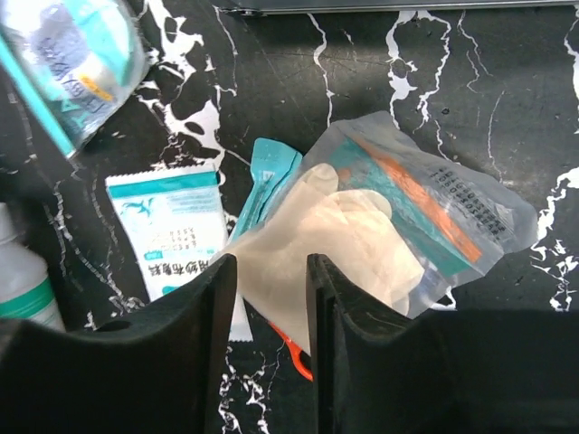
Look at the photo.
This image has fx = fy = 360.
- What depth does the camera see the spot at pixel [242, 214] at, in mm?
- Close to 173 mm.
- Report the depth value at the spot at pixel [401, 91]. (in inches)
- Around 5.7 in.
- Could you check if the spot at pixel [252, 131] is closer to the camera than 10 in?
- yep
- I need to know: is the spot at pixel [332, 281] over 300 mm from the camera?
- nope
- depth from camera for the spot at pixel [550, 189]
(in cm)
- The spot at pixel [550, 189] sits about 14.6 cm away.
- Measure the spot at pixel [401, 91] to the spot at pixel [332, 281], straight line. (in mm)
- That's roughly 87 mm.
